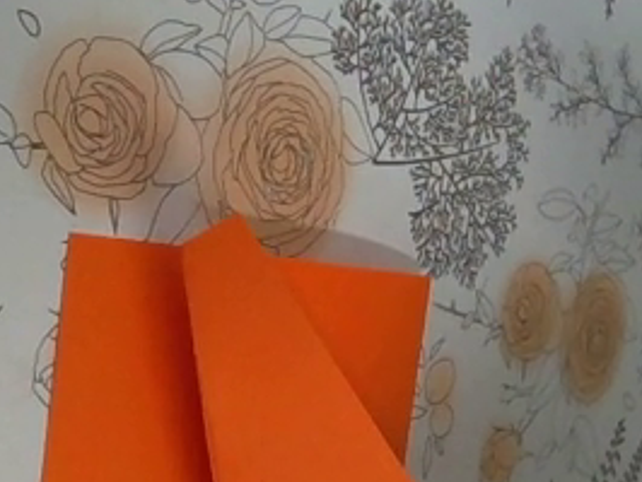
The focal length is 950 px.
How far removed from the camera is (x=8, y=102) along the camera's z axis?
13.9cm

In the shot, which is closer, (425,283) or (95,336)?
(95,336)

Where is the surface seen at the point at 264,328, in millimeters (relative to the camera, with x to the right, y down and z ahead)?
(-10, 15, 161)

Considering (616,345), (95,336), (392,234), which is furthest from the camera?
(616,345)

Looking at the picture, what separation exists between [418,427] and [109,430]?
0.093 m

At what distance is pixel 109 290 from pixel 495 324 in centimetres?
12.5

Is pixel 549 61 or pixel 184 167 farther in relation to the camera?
pixel 549 61

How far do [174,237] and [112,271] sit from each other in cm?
1.5

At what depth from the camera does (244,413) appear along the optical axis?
163 millimetres

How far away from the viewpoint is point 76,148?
0.489 feet

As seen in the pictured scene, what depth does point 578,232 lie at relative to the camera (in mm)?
281

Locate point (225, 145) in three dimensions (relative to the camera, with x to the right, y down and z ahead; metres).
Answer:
(-0.018, -0.017, 0.174)

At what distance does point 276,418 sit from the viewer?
165 mm

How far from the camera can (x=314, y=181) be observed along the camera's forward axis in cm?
19.4

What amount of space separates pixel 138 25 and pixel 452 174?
0.319 feet

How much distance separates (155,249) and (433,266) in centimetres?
8.5

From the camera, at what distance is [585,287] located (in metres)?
0.288

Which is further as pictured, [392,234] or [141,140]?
[392,234]

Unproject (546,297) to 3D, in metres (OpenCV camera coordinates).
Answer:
(0.060, 0.016, 0.271)

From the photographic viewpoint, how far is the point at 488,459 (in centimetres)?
25.5

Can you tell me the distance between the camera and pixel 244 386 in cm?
16.2

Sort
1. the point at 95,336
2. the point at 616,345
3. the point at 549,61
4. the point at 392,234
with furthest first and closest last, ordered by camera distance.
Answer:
the point at 616,345 → the point at 549,61 → the point at 392,234 → the point at 95,336

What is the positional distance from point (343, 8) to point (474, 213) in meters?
0.067
